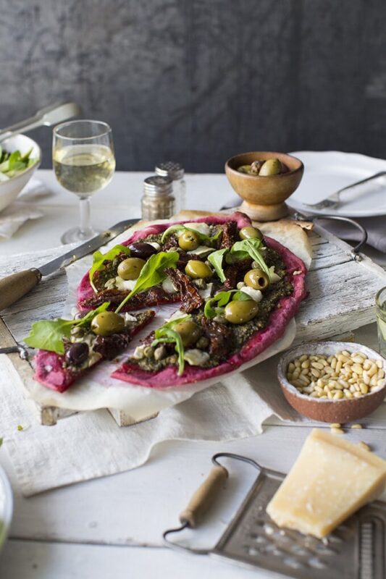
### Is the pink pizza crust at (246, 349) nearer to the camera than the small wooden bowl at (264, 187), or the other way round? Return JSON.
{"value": "pink pizza crust"}

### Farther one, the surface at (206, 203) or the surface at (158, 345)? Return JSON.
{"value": "surface at (206, 203)"}

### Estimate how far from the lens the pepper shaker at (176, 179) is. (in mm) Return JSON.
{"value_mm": 1446}

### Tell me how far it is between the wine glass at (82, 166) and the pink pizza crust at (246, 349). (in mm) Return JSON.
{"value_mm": 418}

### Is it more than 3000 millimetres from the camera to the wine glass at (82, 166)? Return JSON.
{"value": false}

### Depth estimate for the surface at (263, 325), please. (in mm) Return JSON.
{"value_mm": 1067}

